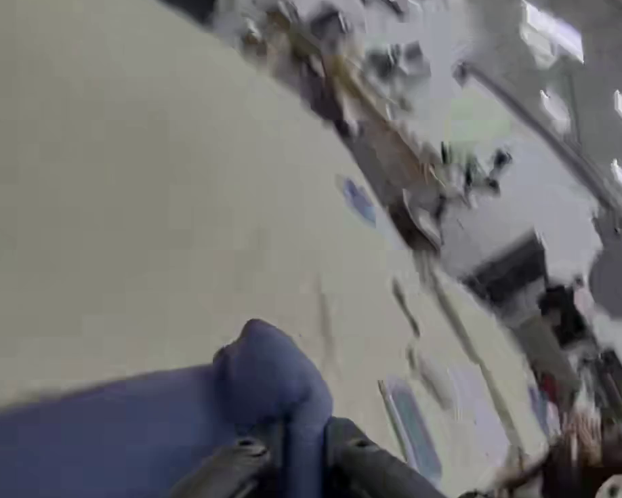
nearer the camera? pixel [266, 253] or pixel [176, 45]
Pixel [266, 253].
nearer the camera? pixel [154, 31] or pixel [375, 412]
Pixel [375, 412].
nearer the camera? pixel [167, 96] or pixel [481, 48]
Pixel [167, 96].
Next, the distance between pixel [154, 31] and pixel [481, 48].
306.8 inches.
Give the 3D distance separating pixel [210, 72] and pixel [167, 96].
10.8 inches.
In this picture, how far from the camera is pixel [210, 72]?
29.3 inches.
